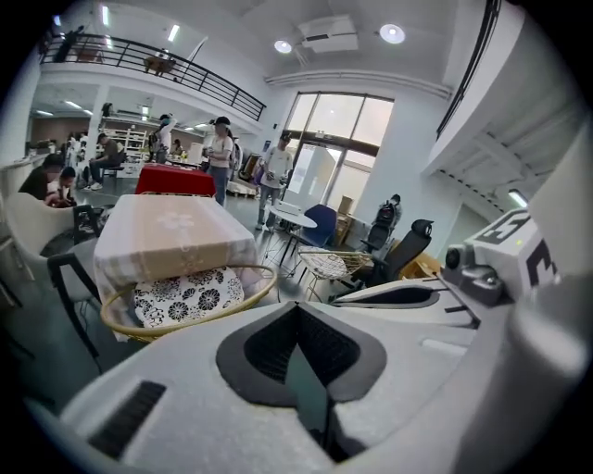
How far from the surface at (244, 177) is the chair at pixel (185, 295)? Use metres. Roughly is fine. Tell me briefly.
Best guess: 5.2 m.

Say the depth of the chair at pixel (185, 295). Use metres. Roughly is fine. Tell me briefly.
It's about 0.4 m away.

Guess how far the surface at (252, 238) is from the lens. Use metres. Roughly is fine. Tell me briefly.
Its depth is about 0.7 m.

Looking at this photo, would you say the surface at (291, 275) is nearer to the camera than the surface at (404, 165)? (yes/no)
Yes

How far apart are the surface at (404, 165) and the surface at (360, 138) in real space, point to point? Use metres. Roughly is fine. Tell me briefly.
My estimate is 1.5 m.

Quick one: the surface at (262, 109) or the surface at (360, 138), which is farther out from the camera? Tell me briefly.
Farther: the surface at (262, 109)

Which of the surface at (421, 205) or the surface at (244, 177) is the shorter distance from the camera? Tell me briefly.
The surface at (421, 205), by the look of it.

